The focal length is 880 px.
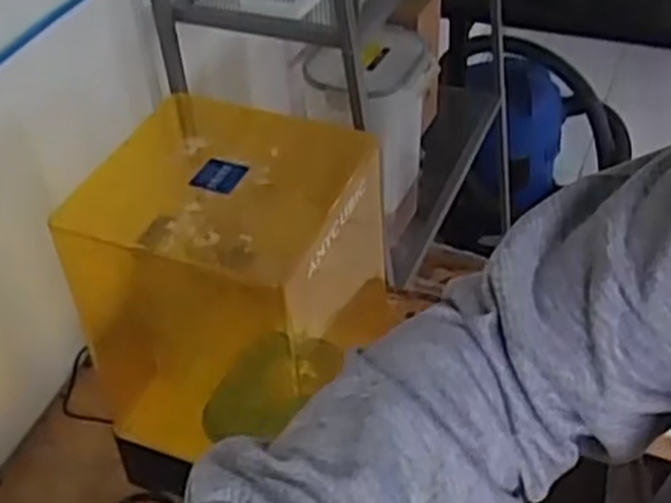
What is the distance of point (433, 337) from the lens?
1.269 ft

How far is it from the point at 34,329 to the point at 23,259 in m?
0.096

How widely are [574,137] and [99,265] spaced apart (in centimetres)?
153.4

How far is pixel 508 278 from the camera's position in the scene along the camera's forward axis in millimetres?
378

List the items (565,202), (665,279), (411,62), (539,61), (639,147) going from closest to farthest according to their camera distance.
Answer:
(665,279) → (565,202) → (411,62) → (539,61) → (639,147)

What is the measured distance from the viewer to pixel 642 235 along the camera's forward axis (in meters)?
0.345

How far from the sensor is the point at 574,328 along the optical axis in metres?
0.359

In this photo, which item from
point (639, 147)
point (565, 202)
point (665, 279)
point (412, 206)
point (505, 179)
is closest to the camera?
point (665, 279)

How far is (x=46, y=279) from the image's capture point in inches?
39.67

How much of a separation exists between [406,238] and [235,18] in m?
0.450

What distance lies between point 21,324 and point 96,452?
166 millimetres

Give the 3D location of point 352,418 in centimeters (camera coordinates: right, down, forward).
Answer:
(0.7, 6.7, 35.2)

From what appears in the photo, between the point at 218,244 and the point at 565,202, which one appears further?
the point at 218,244

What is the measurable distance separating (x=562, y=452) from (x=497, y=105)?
3.906 ft

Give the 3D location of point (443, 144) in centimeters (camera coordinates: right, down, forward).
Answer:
(19.0, -18.9, 156.1)

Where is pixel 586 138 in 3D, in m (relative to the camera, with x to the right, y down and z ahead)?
(0.588, -0.264, 2.056)

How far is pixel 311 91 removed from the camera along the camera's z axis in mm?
1077

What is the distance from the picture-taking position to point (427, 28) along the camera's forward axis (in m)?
1.296

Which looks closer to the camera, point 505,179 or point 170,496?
point 170,496

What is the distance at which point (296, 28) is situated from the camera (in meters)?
1.000

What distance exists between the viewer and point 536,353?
1.186ft

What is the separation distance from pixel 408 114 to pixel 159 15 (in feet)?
1.088

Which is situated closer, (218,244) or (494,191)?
(218,244)
